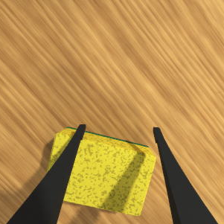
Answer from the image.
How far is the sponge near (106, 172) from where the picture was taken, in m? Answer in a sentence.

In this image, the depth of the sponge near (106, 172) is roughly 0.156 m.

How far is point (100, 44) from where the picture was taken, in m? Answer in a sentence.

In this image, the depth of point (100, 44) is roughly 0.182 m.

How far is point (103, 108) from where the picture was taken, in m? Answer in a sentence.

In this image, the depth of point (103, 108) is roughly 0.189 m.

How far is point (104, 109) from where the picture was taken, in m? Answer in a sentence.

In this image, the depth of point (104, 109) is roughly 0.189 m.

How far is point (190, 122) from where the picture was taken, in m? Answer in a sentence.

In this image, the depth of point (190, 122) is roughly 0.187 m.

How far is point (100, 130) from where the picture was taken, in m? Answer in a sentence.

In this image, the depth of point (100, 130) is roughly 0.191 m.

